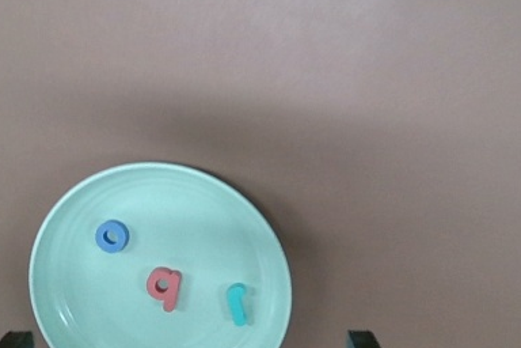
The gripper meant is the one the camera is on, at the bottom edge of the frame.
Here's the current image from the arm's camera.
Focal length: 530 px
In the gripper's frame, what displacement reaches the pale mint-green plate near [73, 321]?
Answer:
Left 111 millimetres, down 102 millimetres, forward 246 millimetres.
